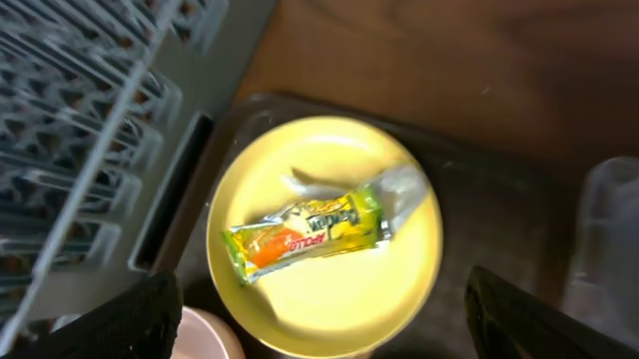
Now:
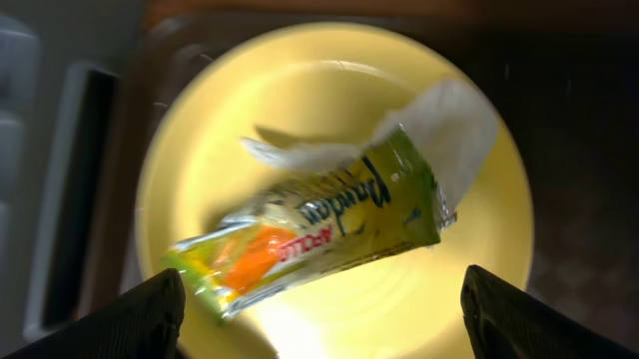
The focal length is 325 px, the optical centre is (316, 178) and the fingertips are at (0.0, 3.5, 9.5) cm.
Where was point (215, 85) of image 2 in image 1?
[273, 139]
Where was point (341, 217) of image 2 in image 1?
[330, 228]
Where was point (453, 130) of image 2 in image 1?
[399, 191]
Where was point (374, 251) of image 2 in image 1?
[344, 248]
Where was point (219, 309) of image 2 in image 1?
[244, 275]
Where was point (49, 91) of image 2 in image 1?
[180, 124]
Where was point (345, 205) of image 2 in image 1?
[335, 222]
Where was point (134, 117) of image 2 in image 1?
[218, 146]
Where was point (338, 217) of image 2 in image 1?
[329, 229]
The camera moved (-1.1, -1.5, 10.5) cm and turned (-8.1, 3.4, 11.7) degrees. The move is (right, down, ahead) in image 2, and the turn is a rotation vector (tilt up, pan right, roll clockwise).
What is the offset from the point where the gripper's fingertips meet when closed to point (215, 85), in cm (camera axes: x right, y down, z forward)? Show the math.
Same point in image 1: (273, 139)
Lens distortion: small
Without the rotation = (273, 139) rotated by (8.1, -3.4, -11.7) degrees = (240, 103)
Shift in x = 240 - 215 = 25 px
Pixels from centre = 240 - 316 = -76 px
Depth = (focal length × move right - pixels from centre × move ahead) / shift = (325 × (-1.1) - (-76) × 10.5) / 25 = (-357.5 - (-798)) / 25 = 440.5 / 25 = 17.6 cm
Right of the camera = (x - centre x) × depth / focal length = (215 - 316) × 17.6 / 325 = -5.5 cm
Down from the camera = (y - centre y) × depth / focal length = (85 - 178) × 17.6 / 325 = -5.0 cm
From the fingertips = (right, down, depth) - fingertips = (-5.5, -5.0, 17.6) - (0.0, 3.5, 9.5) = (-5.5, -8.5, 8.1) cm
Between the fingers? no
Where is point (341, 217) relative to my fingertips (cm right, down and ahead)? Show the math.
Same point in image 1: (330, 228)
Lens distortion: small
Without the rotation = (330, 228) rotated by (8.1, -3.4, -11.7) degrees = (316, 180)
Shift in y = 180 - 217 = -37 px
Pixels from centre = 180 - 178 = 2 px
Depth = (focal length × move down - pixels from centre × move ahead) / shift = (325 × (-1.5) - 2 × 10.5) / (-37) = (-487.5 - 21) / (-37) = -508.5 / (-37) = 13.7 cm
Right of the camera = (x - centre x) × depth / focal length = (341 - 316) × 13.7 / 325 = 1.1 cm
Down from the camera = (y - centre y) × depth / focal length = (217 - 178) × 13.7 / 325 = 1.6 cm
From the fingertips = (right, down, depth) - fingertips = (1.1, 1.6, 13.7) - (0.0, 3.5, 9.5) = (1.1, -1.9, 4.2) cm
Between the fingers? no
